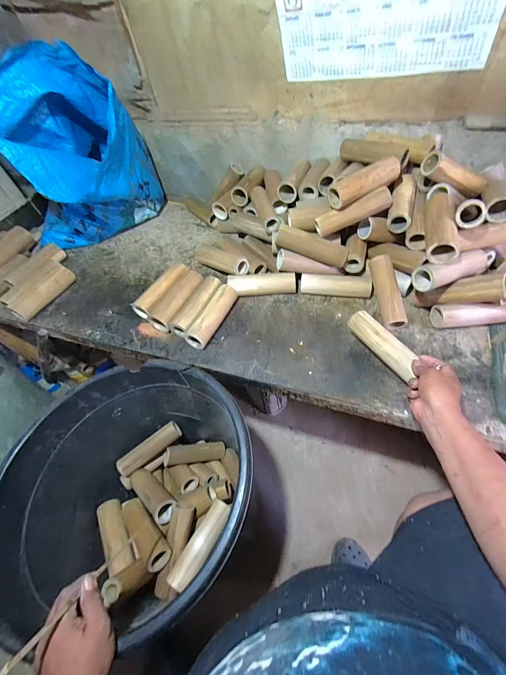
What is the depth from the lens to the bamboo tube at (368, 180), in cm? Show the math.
Edges: (328, 200), (400, 164)
Actual span across the view: about 18.6 cm
Span in the image = sqrt((400 - 328)^2 + (200 - 164)^2) = 80 px
Focal length: about 290 px
Distance = focal length * actual span / span in the image = 290 * 18.6 / 80 = 67.4 cm
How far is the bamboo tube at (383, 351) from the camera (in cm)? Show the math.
Edges: (350, 316), (415, 377)
Actual span across the view: about 18.0 cm
Span in the image = sqrt((415 - 350)^2 + (377 - 316)^2) = 89 px
Distance = focal length * actual span / span in the image = 290 * 18.0 / 89 = 58.7 cm
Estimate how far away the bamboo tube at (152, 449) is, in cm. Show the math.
Edges: (118, 472), (179, 427)
Actual span across the view: about 21.3 cm
Span in the image = sqrt((179 - 118)^2 + (472 - 427)^2) = 76 px
Distance = focal length * actual span / span in the image = 290 * 21.3 / 76 = 81.3 cm
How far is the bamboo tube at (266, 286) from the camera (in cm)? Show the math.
Edges: (228, 286), (296, 281)
Actual span across the view: about 18.4 cm
Span in the image = sqrt((296 - 228)^2 + (286 - 281)^2) = 68 px
Distance = focal length * actual span / span in the image = 290 * 18.4 / 68 = 78.5 cm
